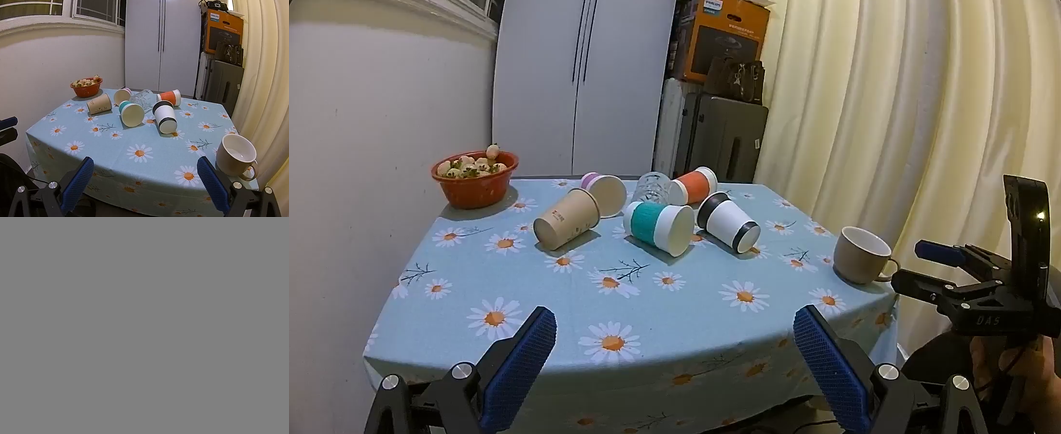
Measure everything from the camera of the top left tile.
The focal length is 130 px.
Is it the brown paper cup at (99, 107) or the teal-sleeved cup at (131, 114) that's closer to the camera?
the teal-sleeved cup
How far is the table at (107, 161) from where the picture was taken?
29.1 cm
Judging by the image, how wide do you think the brown paper cup at (99, 107) is?
6.0 cm
